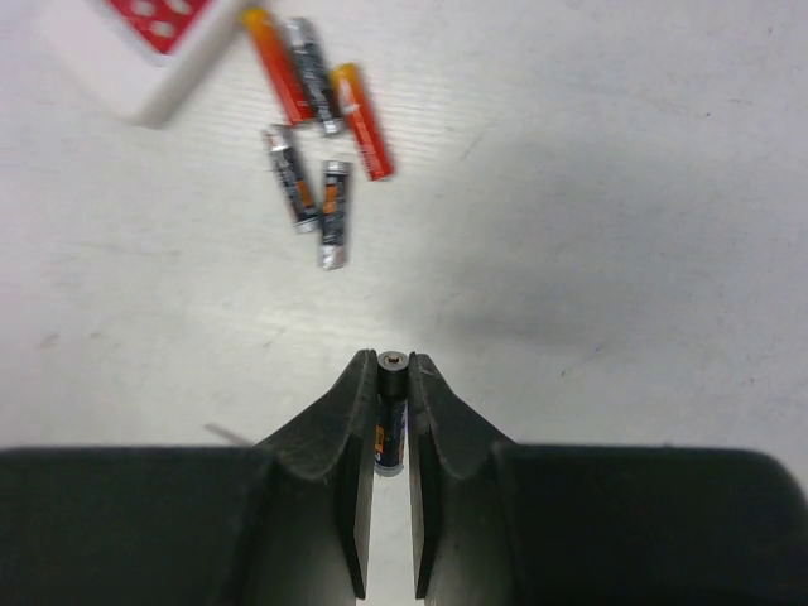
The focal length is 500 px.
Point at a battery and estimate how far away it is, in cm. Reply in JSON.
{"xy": [279, 142], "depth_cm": 19.1}
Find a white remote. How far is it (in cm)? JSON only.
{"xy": [139, 53], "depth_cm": 18.0}
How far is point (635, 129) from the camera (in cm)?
18.4
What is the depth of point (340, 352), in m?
0.22
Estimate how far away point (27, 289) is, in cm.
22.8
